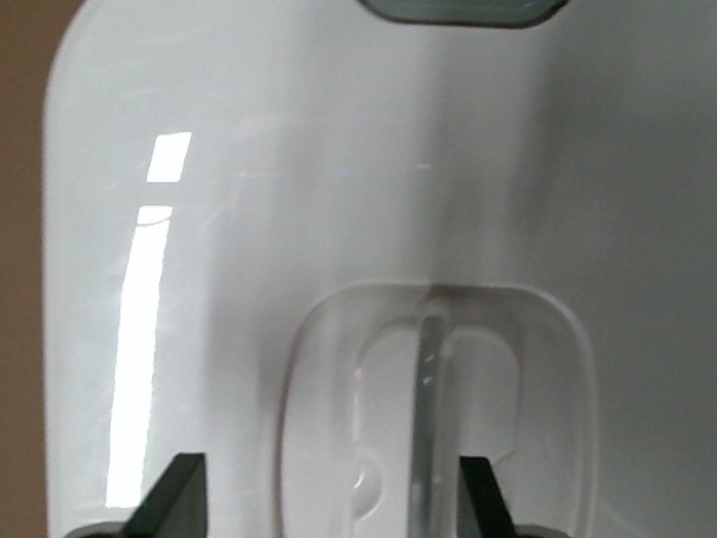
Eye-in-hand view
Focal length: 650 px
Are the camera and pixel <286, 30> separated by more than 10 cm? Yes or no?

yes

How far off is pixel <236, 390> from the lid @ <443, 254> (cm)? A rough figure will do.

8 cm

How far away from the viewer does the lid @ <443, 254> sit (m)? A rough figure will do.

0.20 m

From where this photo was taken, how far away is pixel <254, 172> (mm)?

197 mm

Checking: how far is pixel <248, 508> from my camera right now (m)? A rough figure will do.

0.21 m

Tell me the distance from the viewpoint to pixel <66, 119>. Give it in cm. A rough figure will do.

20 cm

